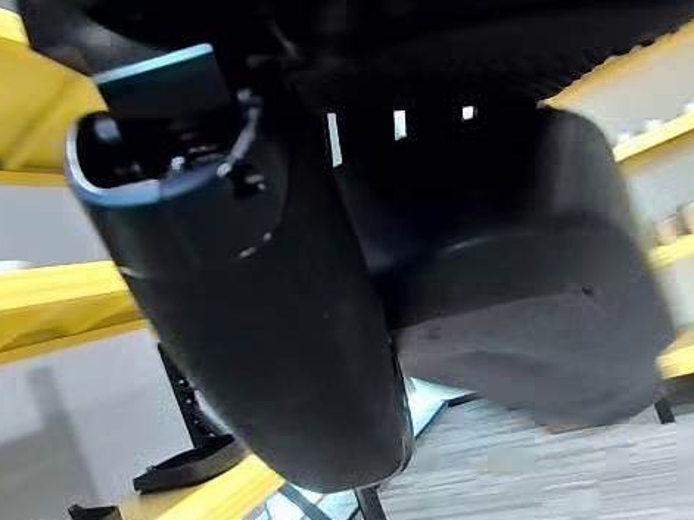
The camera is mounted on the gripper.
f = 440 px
Give me the range from the camera to pixel <578, 301>.
A: 7.7 centimeters
B: 3.5 centimeters
C: 16.9 centimeters
A
I want to know how far pixel <570, 155> is from pixel <336, 152>.
A: 18.6 centimeters
B: 4.4 centimeters
C: 9.1 centimeters
B
distance from camera to pixel <261, 329>?
A: 3.1 centimeters
B: 6.5 centimeters
B
What's the depth of pixel <402, 399> in this frame?
A: 15.6 centimeters
B: 8.6 centimeters
C: 28.4 centimeters
D: 51.6 centimeters
B
